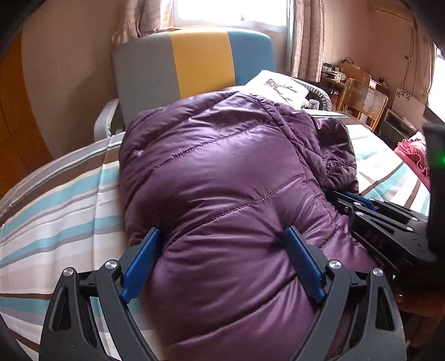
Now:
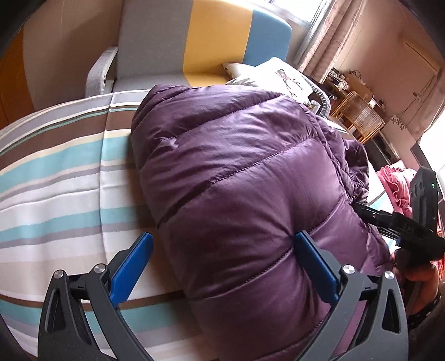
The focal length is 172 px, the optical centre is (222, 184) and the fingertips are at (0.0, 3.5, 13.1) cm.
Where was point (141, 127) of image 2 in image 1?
[121, 150]
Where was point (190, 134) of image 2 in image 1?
[151, 144]
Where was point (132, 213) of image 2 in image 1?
[118, 219]
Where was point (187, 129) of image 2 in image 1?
[150, 140]
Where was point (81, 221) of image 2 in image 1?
[81, 229]
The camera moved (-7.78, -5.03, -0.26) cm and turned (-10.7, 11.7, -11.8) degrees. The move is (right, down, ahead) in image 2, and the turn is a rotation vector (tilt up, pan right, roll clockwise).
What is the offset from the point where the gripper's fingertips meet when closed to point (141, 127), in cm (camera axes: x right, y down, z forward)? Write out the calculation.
In image 1: (121, 150)
Lens distortion: too large to triangulate
Depth by eye ≈ 15.6 cm
Right of the camera ≈ -8.3 cm
Down from the camera ≈ -5.9 cm
Offset = (right, down, depth) - fingertips = (-8.3, -5.9, 15.6) - (0.0, 3.5, 13.1) = (-8.3, -9.4, 2.5) cm
Between the fingers? no
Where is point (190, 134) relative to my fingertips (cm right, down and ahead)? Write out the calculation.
In image 1: (151, 144)
Lens distortion: too large to triangulate
Depth by eye ≈ 13.9 cm
Right of the camera ≈ -2.7 cm
Down from the camera ≈ -4.3 cm
Offset = (right, down, depth) - fingertips = (-2.7, -4.3, 13.9) - (0.0, 3.5, 13.1) = (-2.7, -7.8, 0.8) cm
Between the fingers? no
